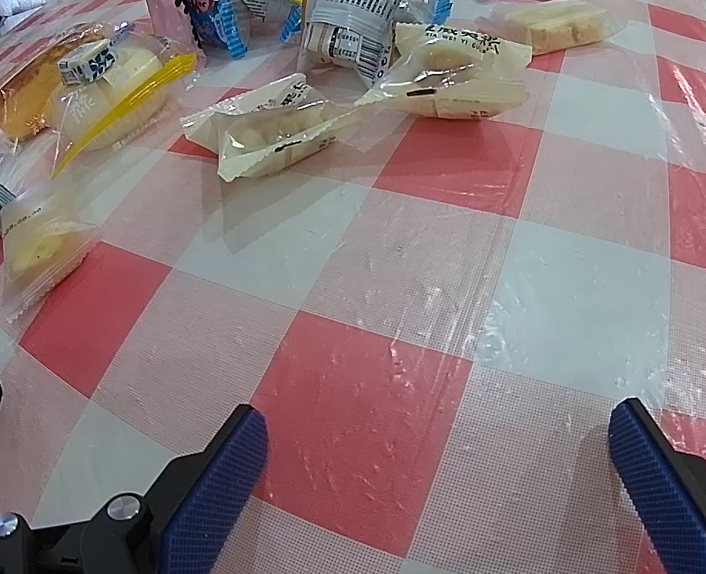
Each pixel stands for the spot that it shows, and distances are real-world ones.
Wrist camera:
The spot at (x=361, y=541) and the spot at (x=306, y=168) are 137 millimeters apart.
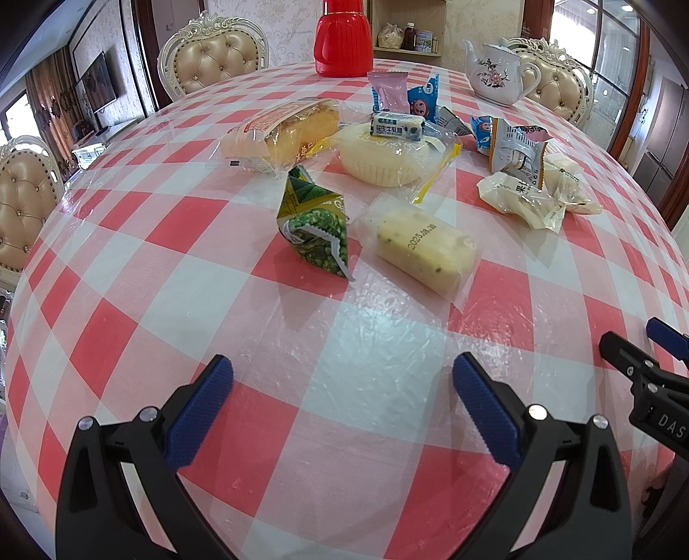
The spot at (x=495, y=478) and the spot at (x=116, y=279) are 259 millimeters apart.
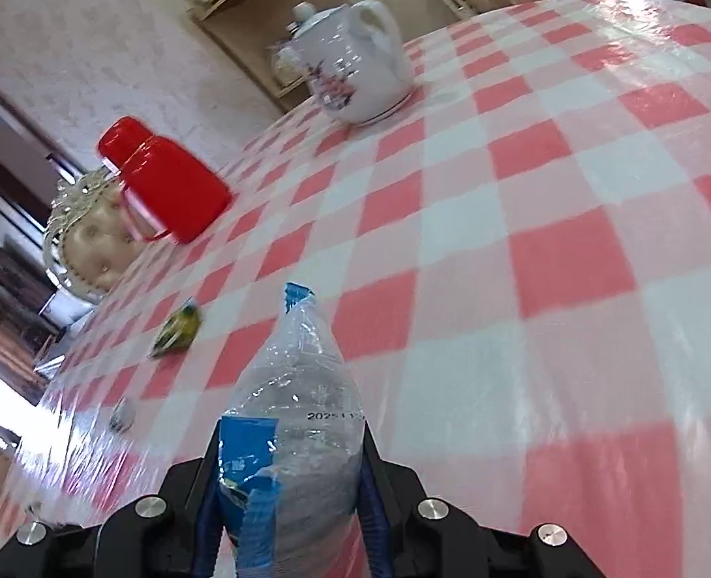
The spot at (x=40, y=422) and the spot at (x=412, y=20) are 1479 millimeters apart.
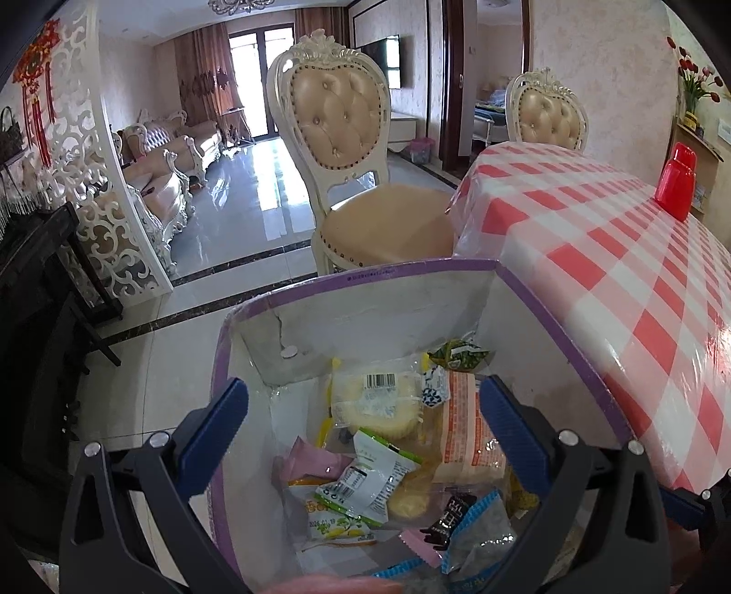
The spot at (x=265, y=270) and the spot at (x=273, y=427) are 1320 millimeters apart.
